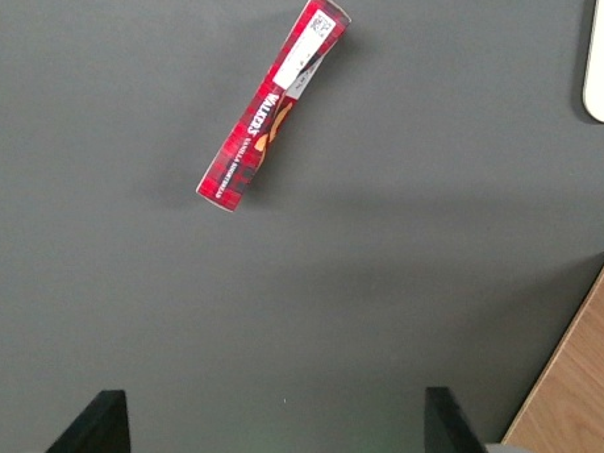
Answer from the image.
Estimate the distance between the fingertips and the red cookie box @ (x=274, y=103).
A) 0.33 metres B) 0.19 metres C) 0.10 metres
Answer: A
